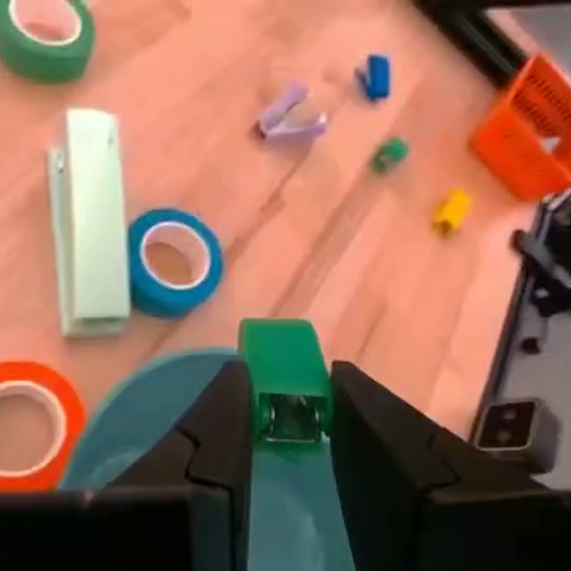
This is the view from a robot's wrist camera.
**To drag a cursor across this photo from the blue tape seen at (173, 262) to the small green block seen at (283, 373), which way would you move the mouse, left or right?**
Right.

**Which half of the photo, right or left, would you crop off to get rid of the blue tape seen at (173, 262)?**
Left.

**If the camera faces along -z, as in OpenGL, which would have the smaller z coordinate, the blue tape seen at (173, 262) or the small green block seen at (283, 373)?**
The blue tape.

**Starting at the camera, which would the arm touch after the shorter straight move, the blue tape seen at (173, 262) or the small green block seen at (283, 373)?**
The small green block.

